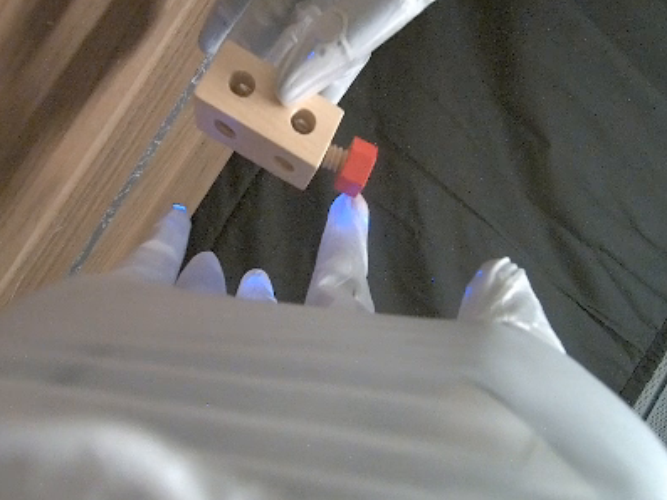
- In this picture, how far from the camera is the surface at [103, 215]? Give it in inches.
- ~13.1 in
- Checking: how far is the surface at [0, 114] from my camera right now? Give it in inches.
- ~7.1 in
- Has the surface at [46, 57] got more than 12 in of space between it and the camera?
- nope
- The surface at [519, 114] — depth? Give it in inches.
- ~27.0 in
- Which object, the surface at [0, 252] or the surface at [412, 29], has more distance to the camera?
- the surface at [412, 29]
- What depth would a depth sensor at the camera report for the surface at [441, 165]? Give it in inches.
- ~26.3 in
